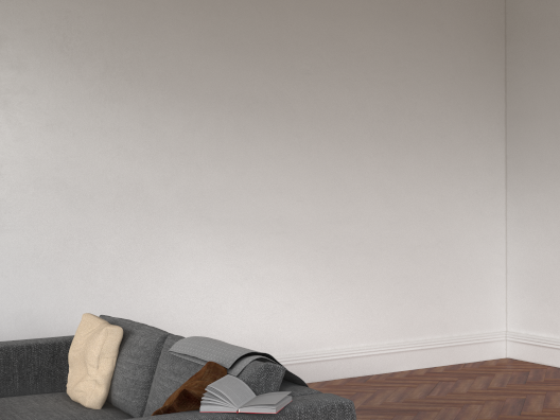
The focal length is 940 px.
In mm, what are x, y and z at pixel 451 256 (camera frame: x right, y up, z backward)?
(1475, -393, -8020)

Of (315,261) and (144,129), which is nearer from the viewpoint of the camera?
(144,129)

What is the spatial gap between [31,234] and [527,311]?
13.7 ft

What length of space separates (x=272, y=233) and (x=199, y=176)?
0.72 m

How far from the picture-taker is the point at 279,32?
24.0 feet

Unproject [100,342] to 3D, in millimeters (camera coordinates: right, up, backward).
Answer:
(-904, -669, -4811)

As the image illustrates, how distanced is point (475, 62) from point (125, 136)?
10.4ft

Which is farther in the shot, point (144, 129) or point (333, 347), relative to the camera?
point (333, 347)

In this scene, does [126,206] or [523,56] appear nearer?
[126,206]

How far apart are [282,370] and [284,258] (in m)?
3.75

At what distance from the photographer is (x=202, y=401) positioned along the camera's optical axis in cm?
331

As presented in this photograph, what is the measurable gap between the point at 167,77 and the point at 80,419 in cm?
308

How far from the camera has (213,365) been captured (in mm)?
3707

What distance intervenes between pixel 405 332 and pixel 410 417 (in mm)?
1860

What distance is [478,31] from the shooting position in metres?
8.16

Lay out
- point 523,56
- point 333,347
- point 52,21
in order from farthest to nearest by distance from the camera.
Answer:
1. point 523,56
2. point 333,347
3. point 52,21

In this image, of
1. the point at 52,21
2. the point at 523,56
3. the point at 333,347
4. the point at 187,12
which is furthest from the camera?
the point at 523,56

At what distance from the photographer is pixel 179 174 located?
6939 mm

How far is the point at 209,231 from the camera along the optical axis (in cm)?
703

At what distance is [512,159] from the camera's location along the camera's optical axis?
8220 mm

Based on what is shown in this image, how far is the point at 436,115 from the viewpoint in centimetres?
796

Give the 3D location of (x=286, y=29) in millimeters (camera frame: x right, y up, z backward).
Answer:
(62, 1366, -7343)

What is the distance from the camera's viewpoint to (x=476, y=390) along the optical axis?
22.3 feet
